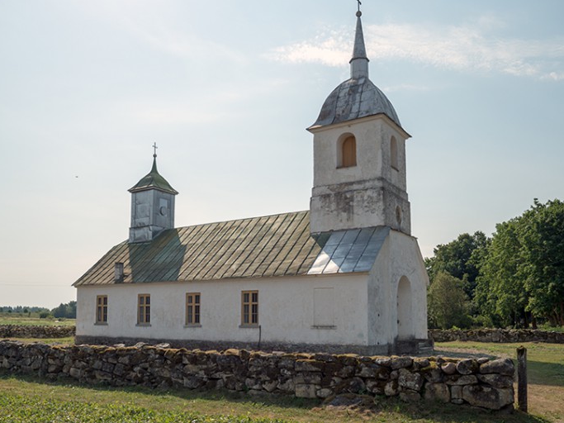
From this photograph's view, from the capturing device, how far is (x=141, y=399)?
41.3 ft

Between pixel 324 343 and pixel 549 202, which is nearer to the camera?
pixel 324 343

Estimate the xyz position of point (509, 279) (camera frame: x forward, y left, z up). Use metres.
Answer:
(48.48, -19.50, -5.84)

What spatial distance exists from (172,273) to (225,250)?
255 centimetres

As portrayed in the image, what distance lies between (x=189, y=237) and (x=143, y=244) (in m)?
3.47

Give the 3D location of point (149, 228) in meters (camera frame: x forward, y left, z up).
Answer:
(30.54, 7.34, -0.93)

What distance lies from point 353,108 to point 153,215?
44.2 feet

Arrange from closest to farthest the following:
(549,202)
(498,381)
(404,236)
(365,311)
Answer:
(498,381) < (365,311) < (404,236) < (549,202)

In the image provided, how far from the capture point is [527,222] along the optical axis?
46644 mm

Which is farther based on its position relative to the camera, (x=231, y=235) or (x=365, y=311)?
(x=231, y=235)

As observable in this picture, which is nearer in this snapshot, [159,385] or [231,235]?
[159,385]

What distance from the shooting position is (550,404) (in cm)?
1189

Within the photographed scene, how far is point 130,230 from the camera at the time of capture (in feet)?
103

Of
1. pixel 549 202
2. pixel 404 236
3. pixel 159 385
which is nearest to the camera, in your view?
pixel 159 385

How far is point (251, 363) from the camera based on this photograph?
1298 cm

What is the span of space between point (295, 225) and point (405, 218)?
468cm

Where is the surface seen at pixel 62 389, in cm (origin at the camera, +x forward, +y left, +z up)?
(1422, 567, -459)

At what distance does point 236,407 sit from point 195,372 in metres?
2.26

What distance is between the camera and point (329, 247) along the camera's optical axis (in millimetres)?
21531

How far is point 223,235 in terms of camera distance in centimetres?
2675

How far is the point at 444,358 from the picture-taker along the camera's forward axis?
11.5m

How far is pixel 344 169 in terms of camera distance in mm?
22812

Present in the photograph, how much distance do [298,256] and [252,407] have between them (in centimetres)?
1044
